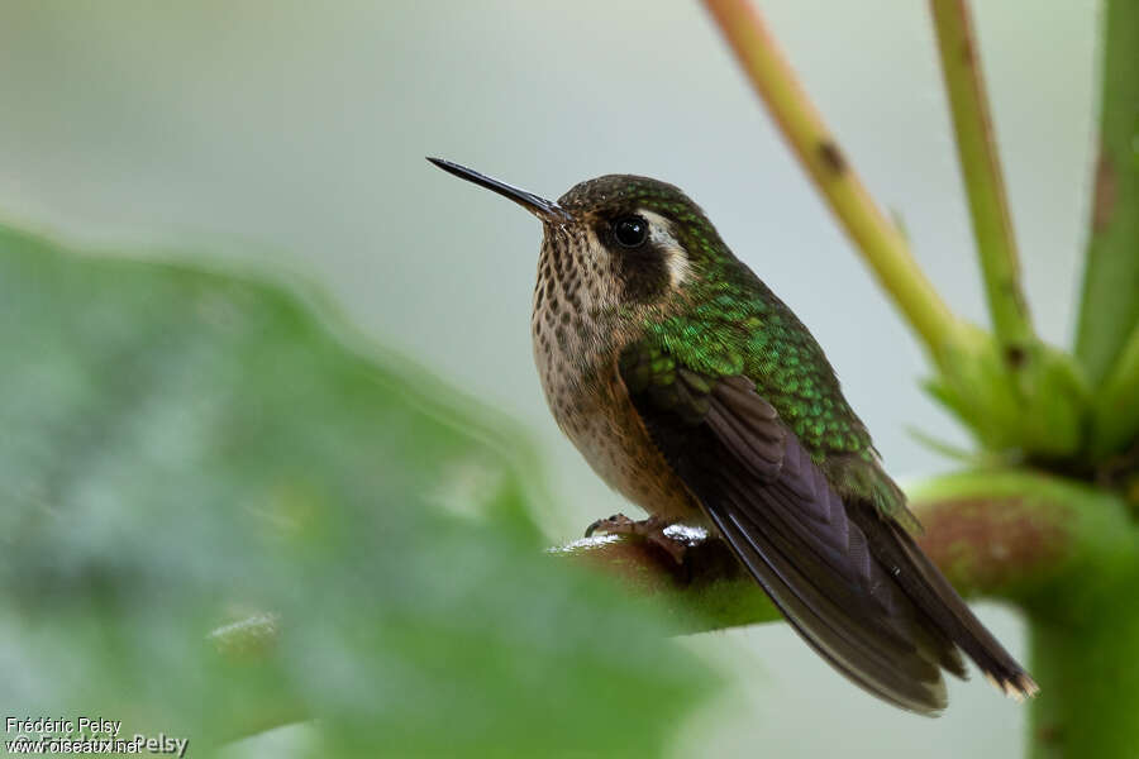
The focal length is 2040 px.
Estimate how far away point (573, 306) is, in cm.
22.2
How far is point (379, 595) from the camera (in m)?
0.098
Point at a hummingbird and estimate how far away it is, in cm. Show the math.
Position in the image: (737, 431)
Endpoints: (438, 158), (1010, 695)
Apparent span = √((1010 - 438)² + (695 - 158)²) = 785 px
Actual span ≈ 8.0 cm
Depth = focal length × actual span / apparent span = 2040 × 8.0 / 785 = 20.8 cm
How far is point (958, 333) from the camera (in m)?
0.206
